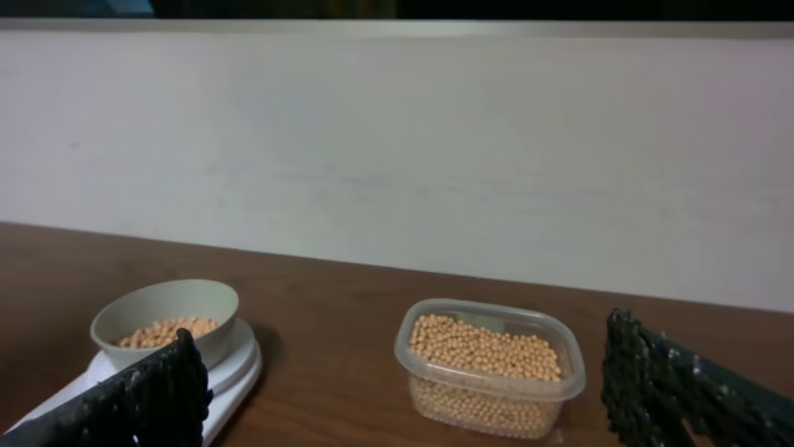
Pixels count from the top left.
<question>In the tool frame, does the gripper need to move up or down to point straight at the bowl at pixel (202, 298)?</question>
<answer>down</answer>
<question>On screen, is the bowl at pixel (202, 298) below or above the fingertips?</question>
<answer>above</answer>
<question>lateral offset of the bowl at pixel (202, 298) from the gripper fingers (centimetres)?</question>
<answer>20.1 cm left</answer>
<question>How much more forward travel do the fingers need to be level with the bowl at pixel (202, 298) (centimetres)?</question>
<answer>around 27.5 cm</answer>
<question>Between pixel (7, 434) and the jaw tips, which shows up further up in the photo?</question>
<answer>the jaw tips</answer>
